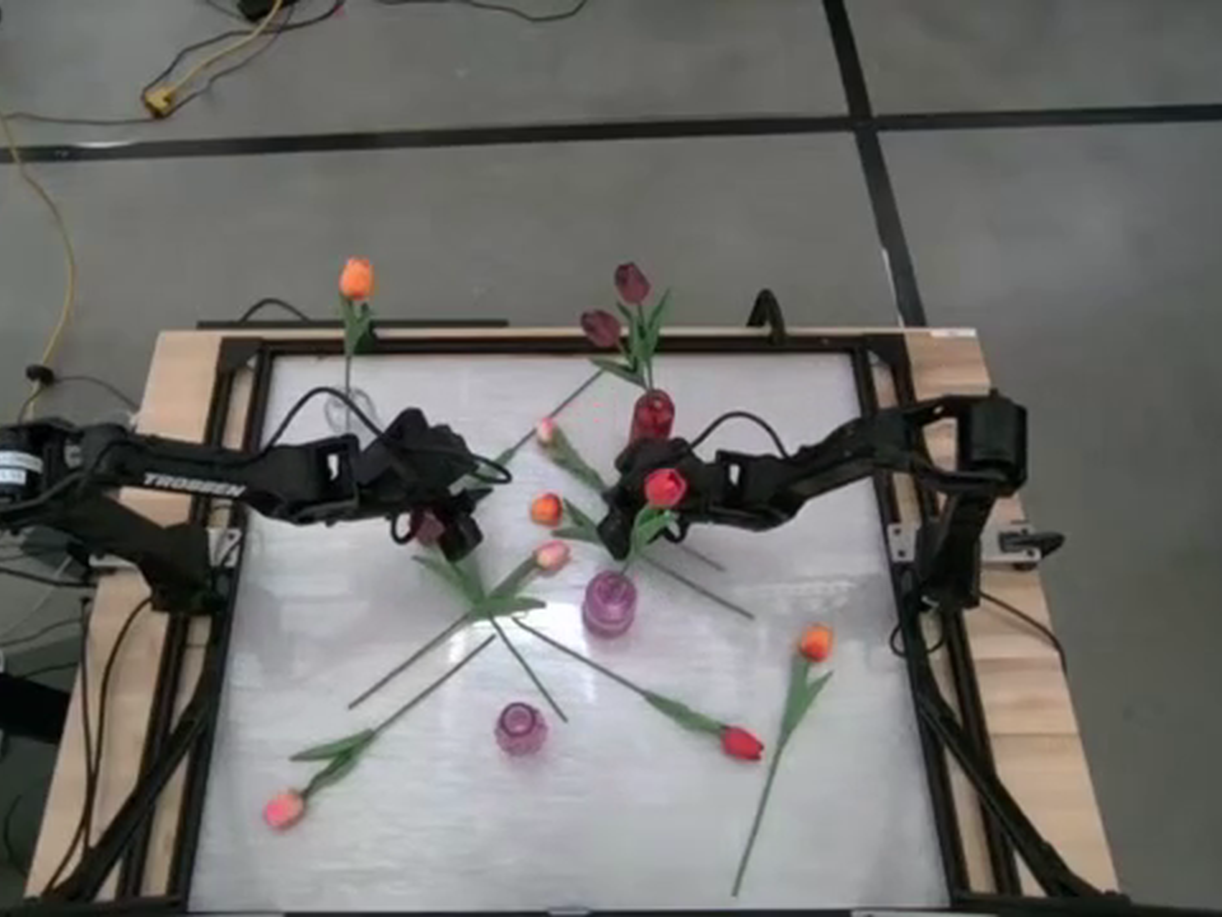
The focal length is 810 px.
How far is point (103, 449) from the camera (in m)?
0.687
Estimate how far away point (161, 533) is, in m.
0.877
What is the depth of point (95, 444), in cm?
68.8
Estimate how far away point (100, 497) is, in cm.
78.9
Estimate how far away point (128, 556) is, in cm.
84.5
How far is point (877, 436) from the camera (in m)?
0.734
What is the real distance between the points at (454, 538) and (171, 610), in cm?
34.9
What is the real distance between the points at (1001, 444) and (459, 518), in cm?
53.8
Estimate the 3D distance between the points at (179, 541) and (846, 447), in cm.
71.3
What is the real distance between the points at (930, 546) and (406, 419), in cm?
61.3
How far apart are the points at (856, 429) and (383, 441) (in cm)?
45.3
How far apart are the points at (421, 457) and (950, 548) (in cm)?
57.1
